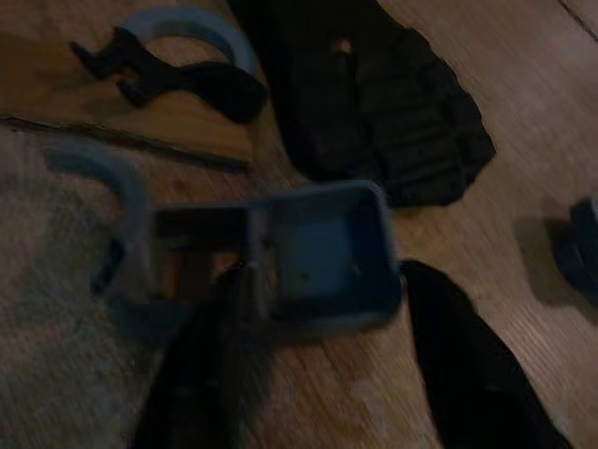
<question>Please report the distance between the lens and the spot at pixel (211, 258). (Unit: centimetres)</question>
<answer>14.9</answer>
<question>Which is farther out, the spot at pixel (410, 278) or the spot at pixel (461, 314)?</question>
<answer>spot at pixel (410, 278)</answer>
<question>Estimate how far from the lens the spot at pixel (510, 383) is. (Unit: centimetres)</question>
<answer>6.7</answer>
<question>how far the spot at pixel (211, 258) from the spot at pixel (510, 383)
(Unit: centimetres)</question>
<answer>10.9</answer>
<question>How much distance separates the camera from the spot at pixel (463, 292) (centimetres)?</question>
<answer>9.3</answer>
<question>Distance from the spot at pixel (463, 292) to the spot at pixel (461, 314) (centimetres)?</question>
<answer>1.1</answer>
